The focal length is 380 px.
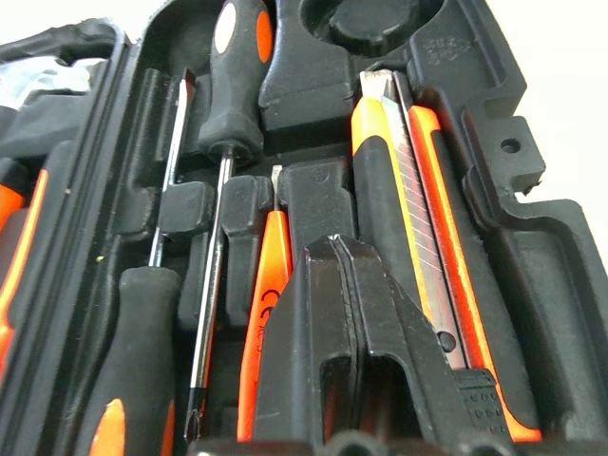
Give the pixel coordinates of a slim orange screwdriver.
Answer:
(267, 314)

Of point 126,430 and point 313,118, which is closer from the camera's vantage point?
point 126,430

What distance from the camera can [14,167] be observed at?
0.556 ft

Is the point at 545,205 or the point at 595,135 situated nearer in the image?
the point at 545,205

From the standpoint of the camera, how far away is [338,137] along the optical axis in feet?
0.470

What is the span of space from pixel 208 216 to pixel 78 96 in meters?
0.104

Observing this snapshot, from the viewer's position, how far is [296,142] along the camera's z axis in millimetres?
146

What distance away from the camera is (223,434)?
0.103 metres

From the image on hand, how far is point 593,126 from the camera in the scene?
0.131m

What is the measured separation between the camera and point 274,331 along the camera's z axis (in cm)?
6.6

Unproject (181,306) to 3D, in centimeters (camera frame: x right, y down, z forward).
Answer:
(-3.9, 2.4, 11.9)

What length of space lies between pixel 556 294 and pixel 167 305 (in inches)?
4.22

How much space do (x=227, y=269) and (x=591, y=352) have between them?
0.097 meters

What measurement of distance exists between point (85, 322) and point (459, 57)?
5.91 inches

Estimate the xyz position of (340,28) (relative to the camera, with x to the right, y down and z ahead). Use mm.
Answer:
(15, -84, 157)

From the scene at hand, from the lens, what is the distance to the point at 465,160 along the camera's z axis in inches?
4.33

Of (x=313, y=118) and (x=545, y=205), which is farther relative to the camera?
(x=313, y=118)

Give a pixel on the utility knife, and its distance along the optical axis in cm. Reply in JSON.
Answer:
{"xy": [418, 190], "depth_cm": 11.3}

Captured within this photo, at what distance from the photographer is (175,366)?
0.115 metres
